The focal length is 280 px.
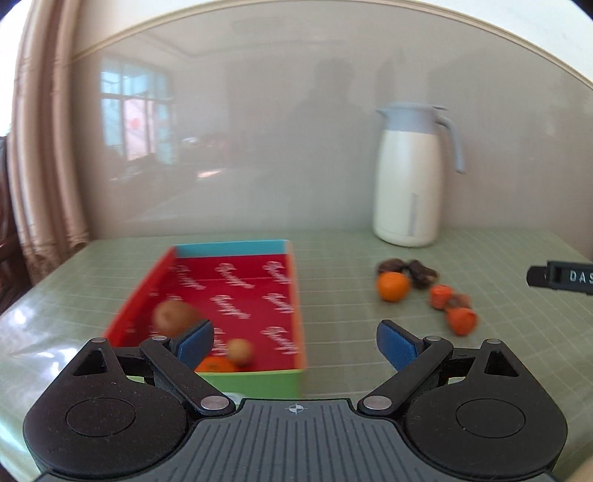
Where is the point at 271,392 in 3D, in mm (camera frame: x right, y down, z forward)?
(-16, 89, 165)

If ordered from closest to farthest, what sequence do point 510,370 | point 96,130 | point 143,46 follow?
point 510,370 → point 143,46 → point 96,130

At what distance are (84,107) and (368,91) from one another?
70.0 centimetres

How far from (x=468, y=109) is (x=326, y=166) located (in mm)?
367

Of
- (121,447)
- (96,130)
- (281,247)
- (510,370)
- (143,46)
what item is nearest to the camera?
(121,447)

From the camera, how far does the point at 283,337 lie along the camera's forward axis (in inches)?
10.88

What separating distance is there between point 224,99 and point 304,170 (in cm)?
23.1

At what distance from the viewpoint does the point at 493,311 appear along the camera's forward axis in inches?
11.32

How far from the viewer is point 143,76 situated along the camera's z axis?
467 millimetres

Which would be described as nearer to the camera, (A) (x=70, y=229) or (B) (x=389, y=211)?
(B) (x=389, y=211)

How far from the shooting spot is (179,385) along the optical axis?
6.5cm

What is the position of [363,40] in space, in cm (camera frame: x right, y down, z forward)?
(13.8, -44.6, 43.5)

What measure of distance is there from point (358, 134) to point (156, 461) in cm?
58.3

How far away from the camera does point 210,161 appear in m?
0.55

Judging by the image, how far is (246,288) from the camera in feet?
1.20

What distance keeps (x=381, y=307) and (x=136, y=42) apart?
755 millimetres

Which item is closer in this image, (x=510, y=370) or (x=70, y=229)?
(x=510, y=370)

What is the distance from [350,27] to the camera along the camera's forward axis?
1.391 feet

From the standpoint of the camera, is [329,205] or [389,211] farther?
[329,205]

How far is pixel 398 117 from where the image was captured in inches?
16.26

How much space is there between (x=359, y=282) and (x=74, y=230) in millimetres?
682

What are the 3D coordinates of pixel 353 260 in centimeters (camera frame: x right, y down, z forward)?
(9.2, 0.7, 44.2)

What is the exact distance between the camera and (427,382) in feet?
0.23
